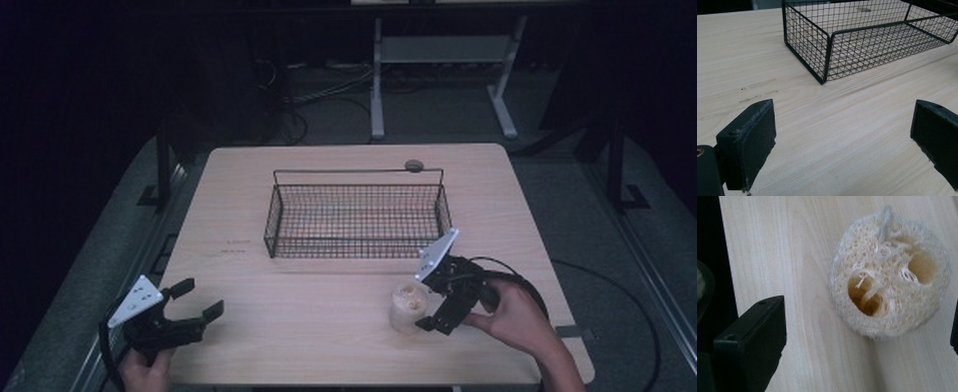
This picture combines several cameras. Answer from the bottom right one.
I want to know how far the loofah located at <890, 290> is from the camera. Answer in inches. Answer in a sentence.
The range from the camera to the loofah located at <890, 290> is 4.3 inches.
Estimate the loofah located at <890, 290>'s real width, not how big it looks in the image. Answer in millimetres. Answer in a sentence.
The width across the loofah located at <890, 290> works out to 58 millimetres.
